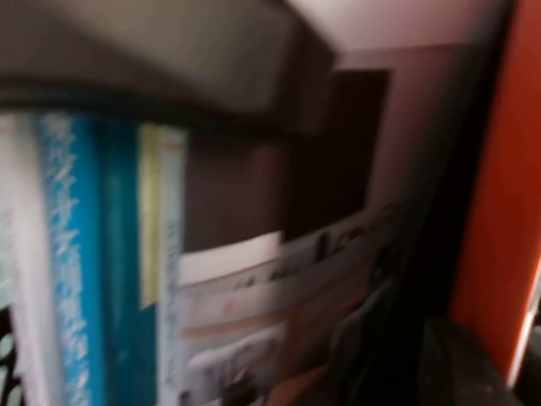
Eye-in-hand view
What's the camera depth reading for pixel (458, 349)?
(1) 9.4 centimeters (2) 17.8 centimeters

1

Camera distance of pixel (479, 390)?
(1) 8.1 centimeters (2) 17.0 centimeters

1

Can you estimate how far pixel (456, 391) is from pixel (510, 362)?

2.4 centimeters

